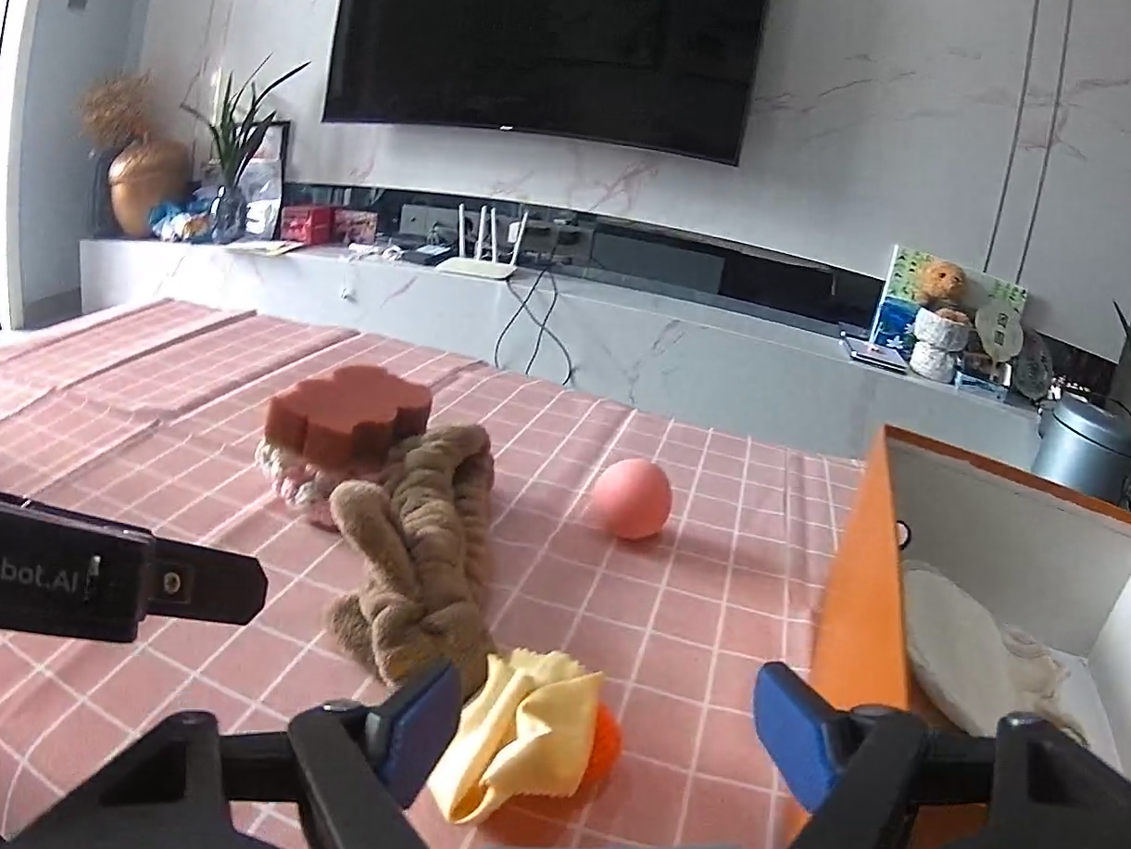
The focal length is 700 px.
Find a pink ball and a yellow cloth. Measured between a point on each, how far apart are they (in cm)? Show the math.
Pink ball: pixel (630, 493), depth ≈ 42.9 cm
Yellow cloth: pixel (527, 732), depth ≈ 23.2 cm
Gap in the image plane ≈ 9.6 cm
Depth gap = 42.9 − 23.2 = 19.7 cm
Straight-line distance = √(gap in the image plane² + depth gap²) = √(9.6² + 19.7²) = 21.9 cm
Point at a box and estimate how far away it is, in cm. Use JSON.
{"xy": [1067, 569], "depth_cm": 38.0}
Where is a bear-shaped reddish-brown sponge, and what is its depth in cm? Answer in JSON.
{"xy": [342, 418], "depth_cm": 39.1}
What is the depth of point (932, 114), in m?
1.390
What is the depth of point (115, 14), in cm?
164.1
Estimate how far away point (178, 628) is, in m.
0.301
